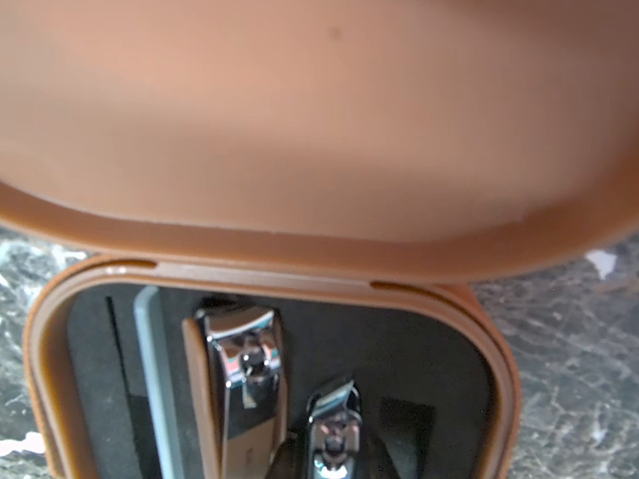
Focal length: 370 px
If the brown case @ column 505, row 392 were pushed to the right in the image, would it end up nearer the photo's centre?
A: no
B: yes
A

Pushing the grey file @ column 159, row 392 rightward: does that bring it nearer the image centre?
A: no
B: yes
B

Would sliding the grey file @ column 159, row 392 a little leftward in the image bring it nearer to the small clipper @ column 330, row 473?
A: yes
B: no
B

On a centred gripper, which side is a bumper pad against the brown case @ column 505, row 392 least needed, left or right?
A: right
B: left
B

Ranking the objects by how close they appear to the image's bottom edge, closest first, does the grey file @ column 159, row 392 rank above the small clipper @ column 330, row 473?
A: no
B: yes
A

